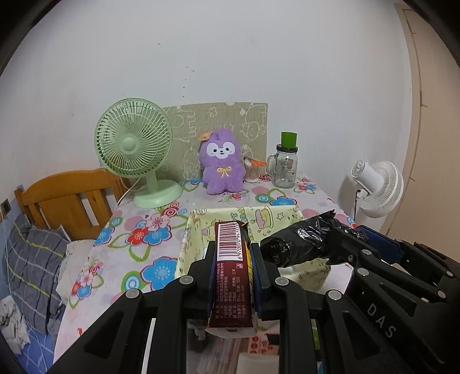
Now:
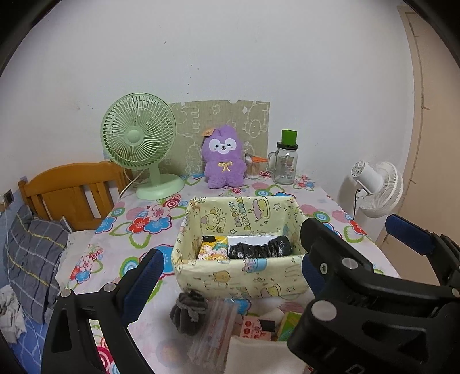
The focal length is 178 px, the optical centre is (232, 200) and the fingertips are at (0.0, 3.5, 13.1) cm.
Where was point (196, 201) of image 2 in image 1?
[196, 213]
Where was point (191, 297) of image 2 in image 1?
[196, 316]
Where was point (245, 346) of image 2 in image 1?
[253, 362]
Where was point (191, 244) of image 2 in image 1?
[193, 259]
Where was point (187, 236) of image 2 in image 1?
[189, 252]
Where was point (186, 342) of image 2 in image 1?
[194, 358]
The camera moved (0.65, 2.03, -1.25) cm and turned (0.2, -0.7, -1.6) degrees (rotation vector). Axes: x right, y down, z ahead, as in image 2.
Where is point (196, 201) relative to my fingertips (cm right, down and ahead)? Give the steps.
In image 1: (196, 213)
Lens distortion: small
Corrected for the turn = (196, 213) rotated by (-0.2, 0.7, 1.6) degrees = (198, 213)
Parallax in y = 213 − 201 = 12 px
Pixels from centre = 213 − 200 = 13 px
Depth = (focal length × move down − pixels from centre × move ahead) ÷ parallax = (178 × 2.03 − 13 × (-1.25)) ÷ 12 = (361.34 − (-16.25)) ÷ 12 = 377.59 ÷ 12 = 31.5 cm
Right of the camera = (x − centre x) × depth ÷ focal length = (196 − 232) × 31.5 ÷ 178 = -6.4 cm
Down from the camera = (y − centre y) × depth ÷ focal length = (201 − 200) × 31.5 ÷ 178 = 0.2 cm
From the fingertips = (right, down, depth) − fingertips = (-6.4, 0.2, 31.5) − (0.0, 3.5, 13.1) = (-6.4, -3.3, 18.4) cm
Is that point where the fingertips would close? no
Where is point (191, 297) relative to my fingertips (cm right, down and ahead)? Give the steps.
In image 1: (196, 316)
Lens distortion: too large to triangulate
Estimated depth ≈ 20.0 cm
Right of the camera ≈ -5.3 cm
Down from the camera ≈ 12.4 cm
From the fingertips = (right, down, depth) − fingertips = (-5.3, 12.4, 20.0) − (0.0, 3.5, 13.1) = (-5.3, 8.9, 6.9) cm
Is that point where the fingertips would close? no
